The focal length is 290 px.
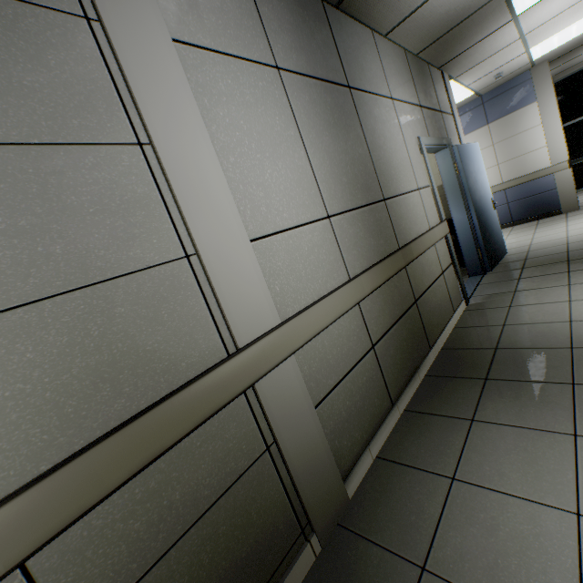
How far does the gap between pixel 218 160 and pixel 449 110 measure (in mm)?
5036

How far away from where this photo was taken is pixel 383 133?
113 inches

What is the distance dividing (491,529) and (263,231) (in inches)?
70.1

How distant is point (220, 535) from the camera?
1185 millimetres

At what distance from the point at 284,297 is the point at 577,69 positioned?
11987 mm

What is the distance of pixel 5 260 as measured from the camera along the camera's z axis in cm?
87

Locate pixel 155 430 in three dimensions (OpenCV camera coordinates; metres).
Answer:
(-0.48, 0.49, 1.04)

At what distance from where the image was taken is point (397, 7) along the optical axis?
9.27 feet

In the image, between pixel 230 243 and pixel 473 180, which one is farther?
pixel 473 180

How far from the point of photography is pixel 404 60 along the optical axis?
360cm

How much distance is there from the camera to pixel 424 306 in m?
2.91

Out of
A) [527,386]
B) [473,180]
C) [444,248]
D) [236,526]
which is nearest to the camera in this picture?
[236,526]

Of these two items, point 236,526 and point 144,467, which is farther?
point 236,526

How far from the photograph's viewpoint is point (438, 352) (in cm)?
293

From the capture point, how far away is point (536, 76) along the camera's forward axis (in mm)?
6352

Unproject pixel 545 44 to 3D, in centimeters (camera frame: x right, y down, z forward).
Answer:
(457, -445, 525)

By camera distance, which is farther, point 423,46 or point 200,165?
point 423,46

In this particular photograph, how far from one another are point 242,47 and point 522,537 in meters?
2.82

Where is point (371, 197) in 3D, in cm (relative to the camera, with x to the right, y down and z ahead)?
(68, -81, 250)

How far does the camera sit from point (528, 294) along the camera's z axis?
136 inches

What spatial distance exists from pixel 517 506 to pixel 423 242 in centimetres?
225

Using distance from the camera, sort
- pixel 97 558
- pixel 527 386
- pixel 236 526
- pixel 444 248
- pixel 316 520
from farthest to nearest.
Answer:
pixel 444 248, pixel 527 386, pixel 316 520, pixel 236 526, pixel 97 558

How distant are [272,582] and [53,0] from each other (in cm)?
250
